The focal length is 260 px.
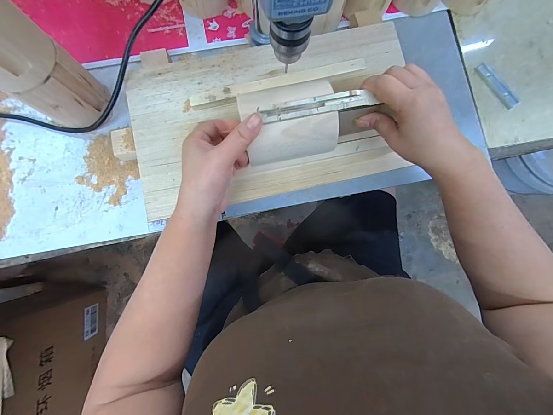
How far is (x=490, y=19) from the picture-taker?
40.2 cm

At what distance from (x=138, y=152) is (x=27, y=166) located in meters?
0.176

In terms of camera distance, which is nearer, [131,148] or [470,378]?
[470,378]

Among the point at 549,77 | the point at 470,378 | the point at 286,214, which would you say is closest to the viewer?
the point at 470,378

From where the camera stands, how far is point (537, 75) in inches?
15.39

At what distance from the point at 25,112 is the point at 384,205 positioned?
23.39 inches

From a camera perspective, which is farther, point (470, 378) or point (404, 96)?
point (404, 96)

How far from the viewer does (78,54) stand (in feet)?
1.263

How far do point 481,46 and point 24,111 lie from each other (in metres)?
0.697

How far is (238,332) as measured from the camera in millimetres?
216

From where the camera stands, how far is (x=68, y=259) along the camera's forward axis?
3.243 ft

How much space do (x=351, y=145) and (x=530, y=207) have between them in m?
1.204

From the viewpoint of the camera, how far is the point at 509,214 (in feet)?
0.799

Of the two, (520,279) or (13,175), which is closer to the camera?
(520,279)

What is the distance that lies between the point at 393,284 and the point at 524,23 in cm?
48.3

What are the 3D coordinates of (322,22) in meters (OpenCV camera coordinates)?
(0.066, -0.264, 0.367)

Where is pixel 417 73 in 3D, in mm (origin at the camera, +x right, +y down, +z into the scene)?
(141, -134, 256)

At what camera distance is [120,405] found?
208 millimetres

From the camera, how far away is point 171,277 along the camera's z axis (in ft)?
0.773

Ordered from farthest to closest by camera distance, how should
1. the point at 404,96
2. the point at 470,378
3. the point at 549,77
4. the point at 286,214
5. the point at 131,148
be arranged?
1. the point at 286,214
2. the point at 549,77
3. the point at 131,148
4. the point at 404,96
5. the point at 470,378

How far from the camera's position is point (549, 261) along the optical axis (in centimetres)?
24.6

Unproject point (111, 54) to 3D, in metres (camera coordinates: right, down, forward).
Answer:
(-0.252, -0.234, 0.392)

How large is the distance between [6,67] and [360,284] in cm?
39.9
